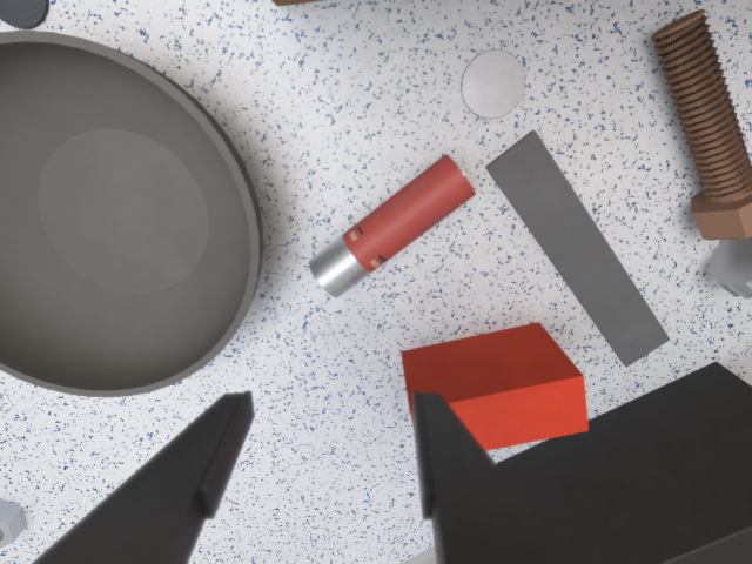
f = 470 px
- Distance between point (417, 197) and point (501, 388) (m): 0.072
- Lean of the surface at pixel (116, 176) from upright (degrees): 90
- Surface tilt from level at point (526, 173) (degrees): 0
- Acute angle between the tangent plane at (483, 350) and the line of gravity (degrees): 0
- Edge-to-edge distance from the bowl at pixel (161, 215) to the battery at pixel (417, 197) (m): 0.019
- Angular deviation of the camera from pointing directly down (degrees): 20
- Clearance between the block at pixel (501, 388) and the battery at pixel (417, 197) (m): 0.039
